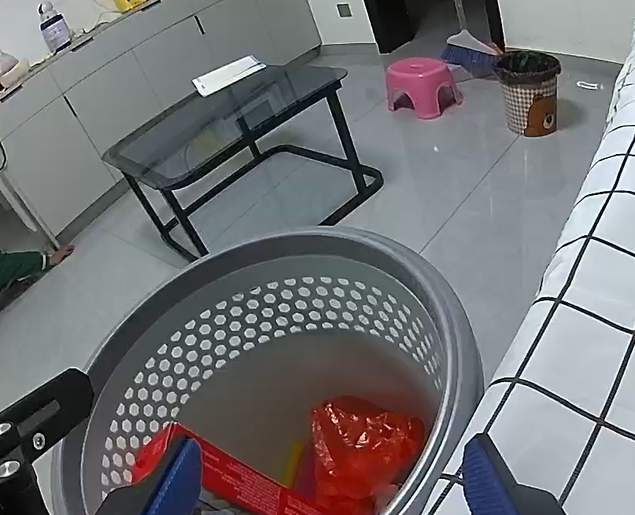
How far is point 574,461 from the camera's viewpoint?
142mm

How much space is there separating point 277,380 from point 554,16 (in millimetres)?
2309

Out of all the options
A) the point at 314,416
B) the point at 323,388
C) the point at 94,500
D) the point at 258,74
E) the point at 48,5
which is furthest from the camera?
the point at 48,5

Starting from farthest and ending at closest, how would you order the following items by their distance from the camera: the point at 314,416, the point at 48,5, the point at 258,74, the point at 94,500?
the point at 48,5
the point at 258,74
the point at 314,416
the point at 94,500

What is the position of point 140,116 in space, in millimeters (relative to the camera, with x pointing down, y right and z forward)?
(-743, -897, 2298)

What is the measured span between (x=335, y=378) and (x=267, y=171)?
168.2 centimetres

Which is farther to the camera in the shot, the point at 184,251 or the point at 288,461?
the point at 184,251

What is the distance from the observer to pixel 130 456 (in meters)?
0.31

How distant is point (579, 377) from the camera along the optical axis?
16.6 centimetres

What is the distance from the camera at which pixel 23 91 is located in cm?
183.3

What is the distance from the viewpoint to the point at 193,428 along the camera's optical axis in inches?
14.70

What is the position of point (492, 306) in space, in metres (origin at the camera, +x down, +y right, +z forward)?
(0.113, 0.433, 1.143)

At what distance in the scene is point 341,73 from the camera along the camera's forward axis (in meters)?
1.42

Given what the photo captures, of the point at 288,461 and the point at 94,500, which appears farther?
the point at 288,461

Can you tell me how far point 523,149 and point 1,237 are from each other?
3.00 m

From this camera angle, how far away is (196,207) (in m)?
1.95

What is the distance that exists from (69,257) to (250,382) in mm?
2036

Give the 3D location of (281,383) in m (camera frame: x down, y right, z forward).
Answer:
(0.107, -0.031, 0.403)

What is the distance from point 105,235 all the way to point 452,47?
5.925ft

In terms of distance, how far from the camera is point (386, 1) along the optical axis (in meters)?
2.63

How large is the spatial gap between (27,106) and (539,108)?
6.986ft

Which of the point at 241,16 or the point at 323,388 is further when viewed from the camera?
the point at 241,16

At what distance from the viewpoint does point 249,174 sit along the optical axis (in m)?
2.03
